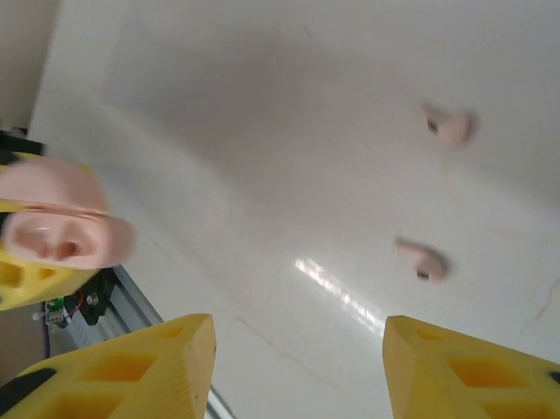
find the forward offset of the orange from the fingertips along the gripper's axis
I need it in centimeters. no orange in view
